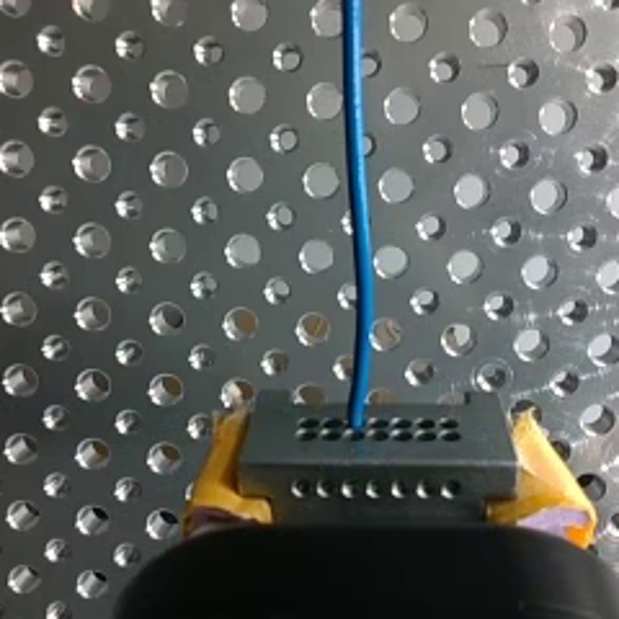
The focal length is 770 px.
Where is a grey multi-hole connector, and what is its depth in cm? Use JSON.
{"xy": [413, 470], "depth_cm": 11.0}
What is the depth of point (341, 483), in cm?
11.1
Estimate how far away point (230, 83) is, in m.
0.20
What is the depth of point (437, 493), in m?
0.11
